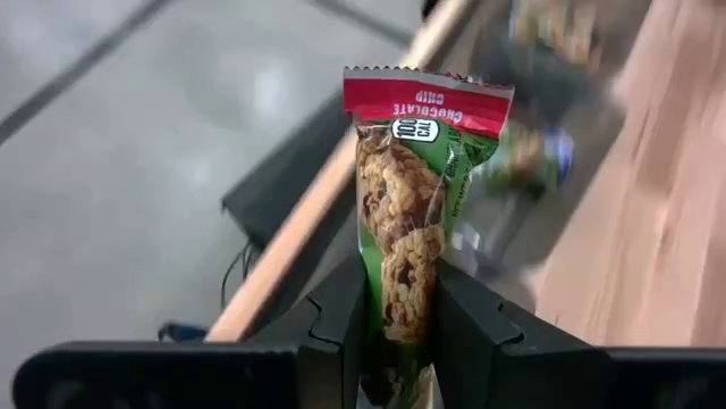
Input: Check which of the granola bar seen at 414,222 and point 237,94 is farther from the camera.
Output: point 237,94
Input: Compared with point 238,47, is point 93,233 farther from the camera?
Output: no
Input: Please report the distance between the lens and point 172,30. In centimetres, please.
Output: 158.5 cm
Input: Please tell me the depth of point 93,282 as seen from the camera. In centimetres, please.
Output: 112.9 cm
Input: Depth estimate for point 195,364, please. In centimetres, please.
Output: 3.4 cm
